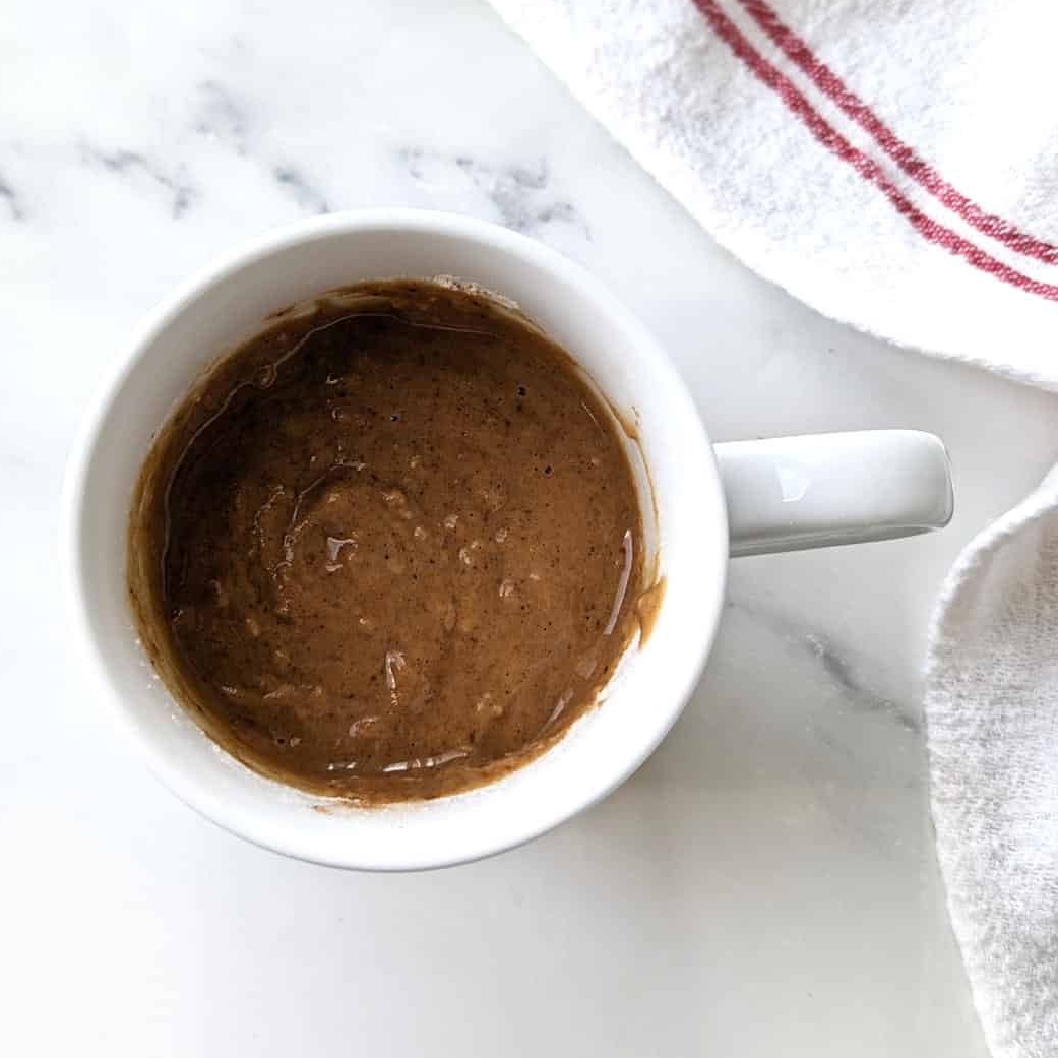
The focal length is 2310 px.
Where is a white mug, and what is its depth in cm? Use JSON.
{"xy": [675, 522], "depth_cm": 32.3}
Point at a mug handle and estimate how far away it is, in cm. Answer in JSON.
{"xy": [833, 489], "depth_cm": 30.5}
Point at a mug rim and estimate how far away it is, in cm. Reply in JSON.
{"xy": [140, 353], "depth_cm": 31.1}
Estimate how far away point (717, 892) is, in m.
0.355
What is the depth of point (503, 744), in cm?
33.5
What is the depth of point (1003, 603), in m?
0.358
